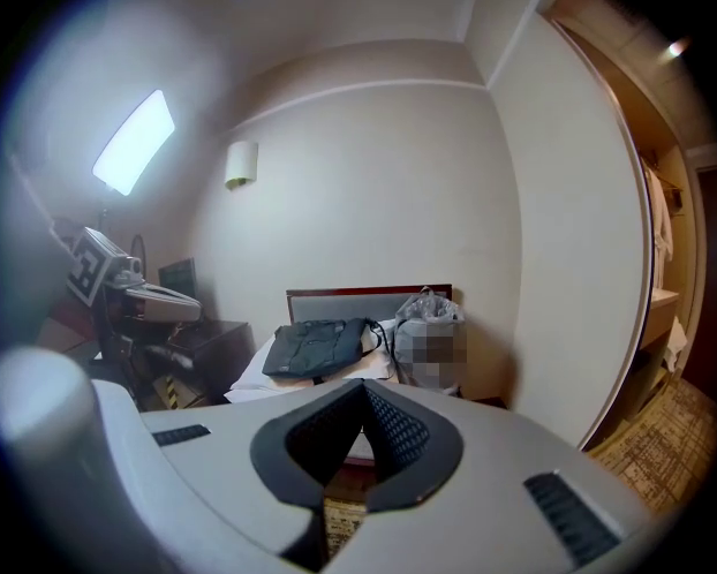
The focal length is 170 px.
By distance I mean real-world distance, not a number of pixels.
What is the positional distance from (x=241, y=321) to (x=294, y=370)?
0.78 meters

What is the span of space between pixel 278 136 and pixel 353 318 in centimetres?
121.9

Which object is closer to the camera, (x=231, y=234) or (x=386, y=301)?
(x=386, y=301)

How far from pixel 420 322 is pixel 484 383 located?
84.6 cm

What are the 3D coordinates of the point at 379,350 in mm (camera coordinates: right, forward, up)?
(86, 676, -258)

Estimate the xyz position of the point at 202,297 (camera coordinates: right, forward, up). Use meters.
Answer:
(-1.315, 1.189, -0.085)

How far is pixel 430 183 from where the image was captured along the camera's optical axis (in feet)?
2.55

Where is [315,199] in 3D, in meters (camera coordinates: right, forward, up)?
(-0.236, 0.887, 0.475)

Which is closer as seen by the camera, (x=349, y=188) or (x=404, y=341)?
(x=404, y=341)

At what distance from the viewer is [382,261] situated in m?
0.87

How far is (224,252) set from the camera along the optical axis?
106.1 cm

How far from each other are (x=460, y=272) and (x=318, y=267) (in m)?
0.75

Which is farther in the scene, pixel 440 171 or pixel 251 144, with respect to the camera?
pixel 251 144

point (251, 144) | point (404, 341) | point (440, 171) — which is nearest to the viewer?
point (404, 341)

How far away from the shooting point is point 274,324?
41.39 inches

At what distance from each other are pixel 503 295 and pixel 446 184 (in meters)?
0.67

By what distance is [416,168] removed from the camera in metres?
0.78

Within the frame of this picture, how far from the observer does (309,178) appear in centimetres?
87.4

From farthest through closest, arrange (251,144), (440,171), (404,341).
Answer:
1. (251,144)
2. (440,171)
3. (404,341)

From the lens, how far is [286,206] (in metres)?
0.92

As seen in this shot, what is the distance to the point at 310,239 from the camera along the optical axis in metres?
0.92

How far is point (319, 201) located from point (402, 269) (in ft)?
1.88

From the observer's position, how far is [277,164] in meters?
0.90
